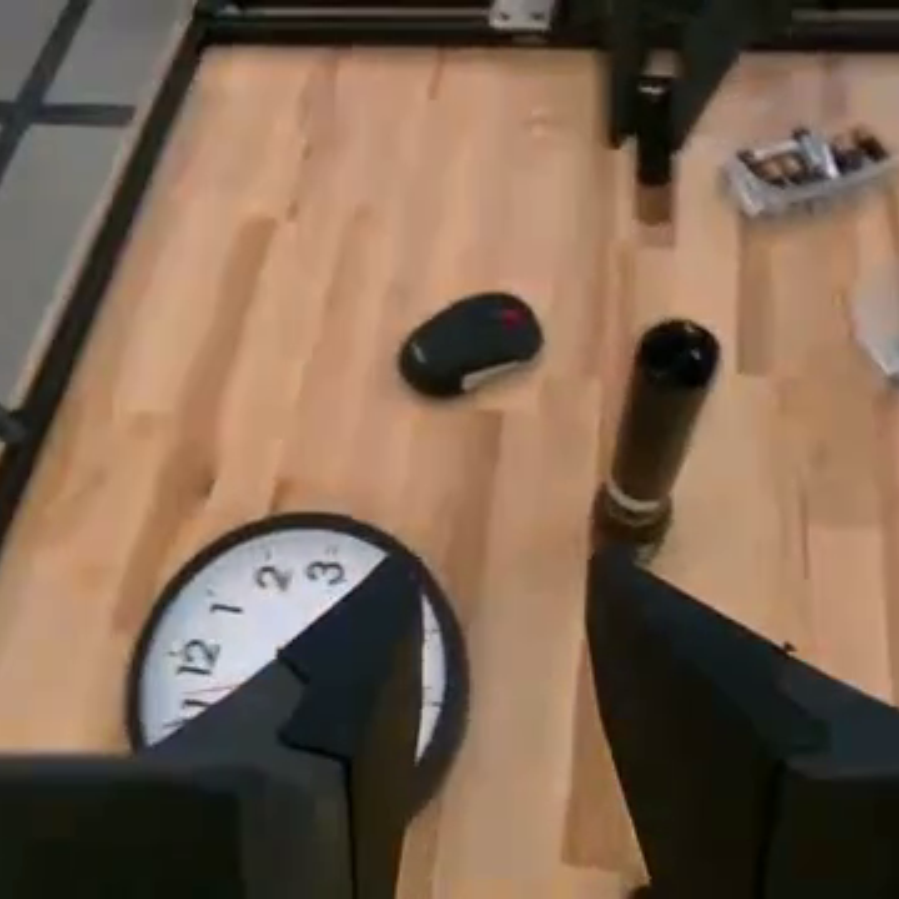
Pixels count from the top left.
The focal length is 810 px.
Which sideways direction, as seen in the image, moves the gripper toward the clock?
A) right
B) left
B
Can you tell whether the dark cylindrical flashlight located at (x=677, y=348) is farther from the camera or closer to it than the clock?
A) farther
B) closer
B
can you tell me if the dark cylindrical flashlight is down or up from the clock in the picture?
A) up
B) down
A
Tell me: right or left, which way does the dark cylindrical flashlight have to move to be centred across the width of the photo?
A) left
B) right
A
